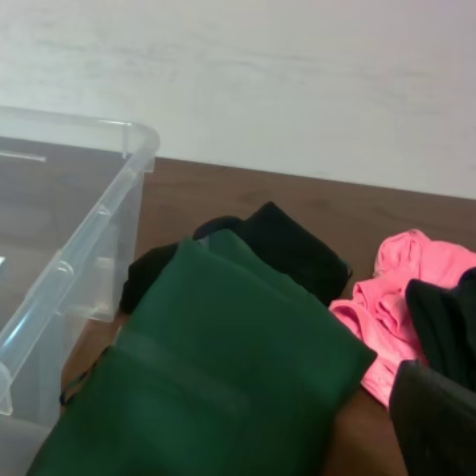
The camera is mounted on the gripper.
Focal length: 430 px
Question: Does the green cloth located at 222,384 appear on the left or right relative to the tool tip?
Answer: Right.

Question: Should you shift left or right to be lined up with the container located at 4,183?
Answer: The container located at 4,183? left.

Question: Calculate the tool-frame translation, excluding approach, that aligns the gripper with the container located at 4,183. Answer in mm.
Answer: To line the gripper up with the container located at 4,183 in its own frame, it should move 153 mm to the left and 41 mm down.

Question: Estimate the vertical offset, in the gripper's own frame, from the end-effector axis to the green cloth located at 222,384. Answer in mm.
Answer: The gripper should go 98 mm down.

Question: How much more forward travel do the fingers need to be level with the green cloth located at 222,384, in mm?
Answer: About 106 mm.

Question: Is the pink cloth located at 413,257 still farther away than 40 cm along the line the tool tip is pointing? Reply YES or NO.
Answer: NO

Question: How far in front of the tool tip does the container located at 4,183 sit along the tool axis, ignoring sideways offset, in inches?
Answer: 11 in or so.

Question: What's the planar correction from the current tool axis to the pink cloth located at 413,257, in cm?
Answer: Move 20 cm to the right and 10 cm down.

